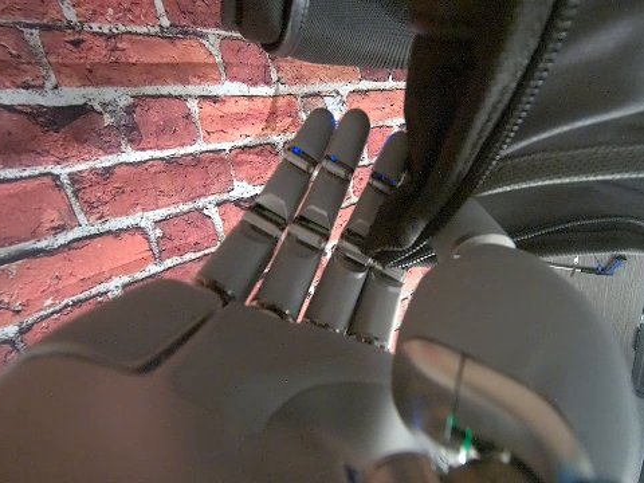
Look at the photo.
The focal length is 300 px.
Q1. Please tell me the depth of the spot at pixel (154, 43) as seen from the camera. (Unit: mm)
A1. 416

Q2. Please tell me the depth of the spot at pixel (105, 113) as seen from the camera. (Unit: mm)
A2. 392

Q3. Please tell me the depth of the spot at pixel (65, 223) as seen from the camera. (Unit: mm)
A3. 379

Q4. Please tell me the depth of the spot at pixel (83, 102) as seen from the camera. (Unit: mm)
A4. 380

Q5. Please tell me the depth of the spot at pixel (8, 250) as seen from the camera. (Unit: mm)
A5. 351

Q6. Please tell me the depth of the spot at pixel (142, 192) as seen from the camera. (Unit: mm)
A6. 426

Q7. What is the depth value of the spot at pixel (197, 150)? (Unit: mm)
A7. 462

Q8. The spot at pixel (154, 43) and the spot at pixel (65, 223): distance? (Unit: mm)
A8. 230

